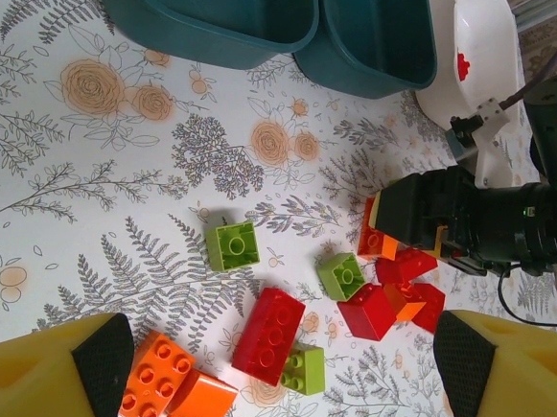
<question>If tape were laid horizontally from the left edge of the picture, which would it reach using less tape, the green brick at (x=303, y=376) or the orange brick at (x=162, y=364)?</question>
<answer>the orange brick</answer>
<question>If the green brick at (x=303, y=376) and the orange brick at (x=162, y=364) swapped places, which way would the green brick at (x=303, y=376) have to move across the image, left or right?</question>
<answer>left</answer>
